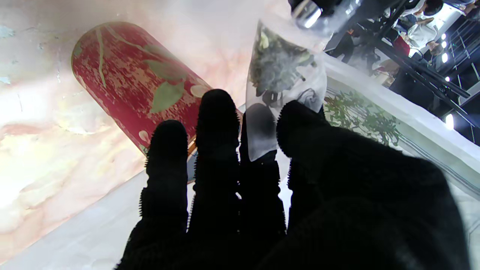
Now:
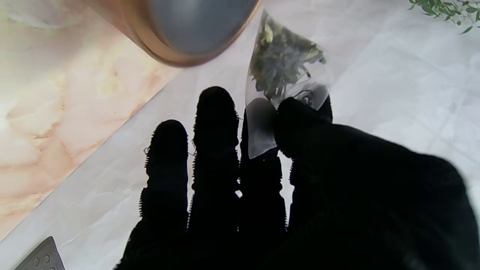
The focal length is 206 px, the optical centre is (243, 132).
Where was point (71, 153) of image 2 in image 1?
[44, 224]
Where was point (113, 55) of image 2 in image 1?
[117, 149]
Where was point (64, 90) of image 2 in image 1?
[71, 172]
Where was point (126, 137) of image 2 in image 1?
[99, 211]
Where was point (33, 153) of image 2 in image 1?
[17, 222]
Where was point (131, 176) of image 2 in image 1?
[95, 251]
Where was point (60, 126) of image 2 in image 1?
[51, 199]
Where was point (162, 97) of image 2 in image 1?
[140, 178]
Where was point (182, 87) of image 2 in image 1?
hidden
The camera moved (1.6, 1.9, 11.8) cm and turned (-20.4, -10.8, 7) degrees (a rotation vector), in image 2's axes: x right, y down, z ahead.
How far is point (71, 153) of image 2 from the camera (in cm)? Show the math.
Match in image 1: (44, 224)
Lens distortion: small
Without the rotation = (44, 224) rotated by (20.4, 10.8, -7) degrees = (127, 155)
Disparity in x = 127 - 71 = 56 px
Pixels from centre = 127 - 243 = -116 px
Depth = (focal length × move right - pixels from centre × move ahead) / disparity = (206 × 1.6 - (-116) × 11.8) / 56 = (329.6 - (-1368.8)) / 56 = 1698.4 / 56 = 30.3 cm
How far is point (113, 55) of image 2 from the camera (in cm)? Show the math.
Match in image 1: (117, 149)
Lens distortion: small
Without the rotation = (117, 149) rotated by (20.4, 10.8, -7) degrees = (162, 88)
Disparity in x = 162 - 113 = 49 px
Pixels from centre = 162 - 243 = -81 px
Depth = (focal length × move right - pixels from centre × move ahead) / disparity = (206 × 1.6 - (-81) × 11.8) / 49 = (329.6 - (-955.8)) / 49 = 1285.4 / 49 = 26.2 cm
